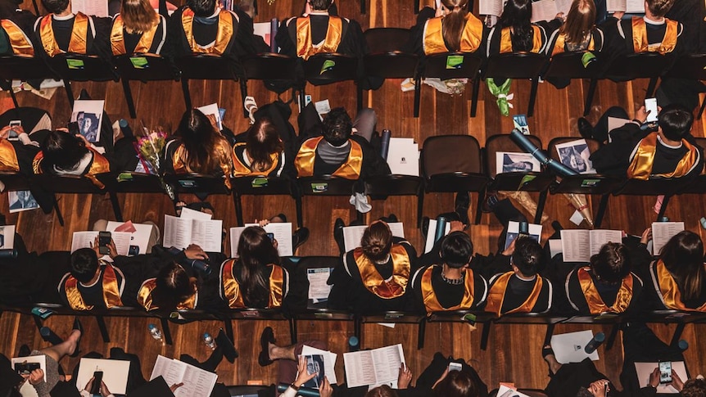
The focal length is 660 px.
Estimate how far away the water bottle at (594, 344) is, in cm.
541.0
